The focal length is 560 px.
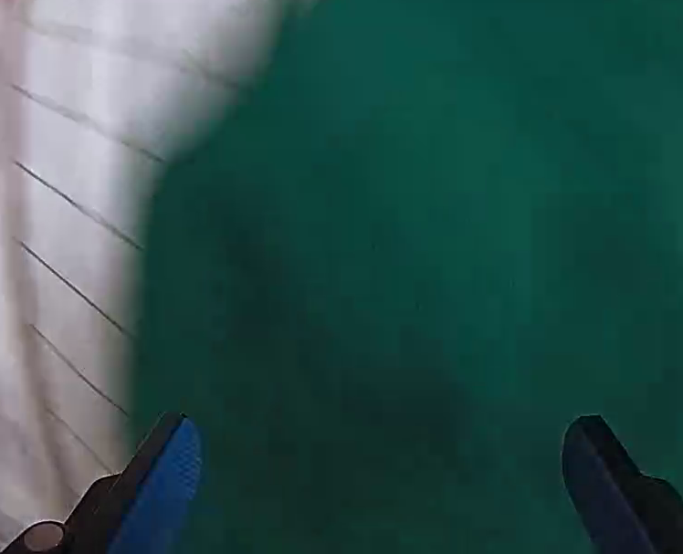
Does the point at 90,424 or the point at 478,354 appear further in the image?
the point at 90,424

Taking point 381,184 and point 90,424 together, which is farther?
point 90,424

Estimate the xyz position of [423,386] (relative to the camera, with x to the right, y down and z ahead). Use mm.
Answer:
(33, 45, 227)

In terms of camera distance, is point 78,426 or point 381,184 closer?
point 381,184

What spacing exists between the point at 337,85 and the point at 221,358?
143 millimetres

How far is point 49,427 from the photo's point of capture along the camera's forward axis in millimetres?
369

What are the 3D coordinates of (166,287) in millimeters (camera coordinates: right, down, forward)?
(-94, 6, 294)

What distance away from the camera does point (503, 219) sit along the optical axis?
20.7 centimetres

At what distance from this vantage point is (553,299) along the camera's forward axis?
0.20 metres

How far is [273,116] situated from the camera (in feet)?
0.83

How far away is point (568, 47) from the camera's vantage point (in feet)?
0.62

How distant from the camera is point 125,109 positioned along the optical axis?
0.31 meters

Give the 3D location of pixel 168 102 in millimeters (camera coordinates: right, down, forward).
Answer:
(-94, -94, 287)

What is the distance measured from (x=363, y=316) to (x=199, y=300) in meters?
0.09

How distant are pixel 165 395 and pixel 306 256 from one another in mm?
123

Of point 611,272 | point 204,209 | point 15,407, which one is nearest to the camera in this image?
point 611,272

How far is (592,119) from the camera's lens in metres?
0.19

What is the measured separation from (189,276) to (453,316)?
0.459 feet

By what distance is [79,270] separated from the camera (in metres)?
0.33

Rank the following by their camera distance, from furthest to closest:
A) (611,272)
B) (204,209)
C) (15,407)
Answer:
(15,407) → (204,209) → (611,272)

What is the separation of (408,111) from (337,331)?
0.320 ft

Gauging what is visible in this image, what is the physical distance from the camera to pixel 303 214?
0.813ft

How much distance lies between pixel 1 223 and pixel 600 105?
1.385 ft
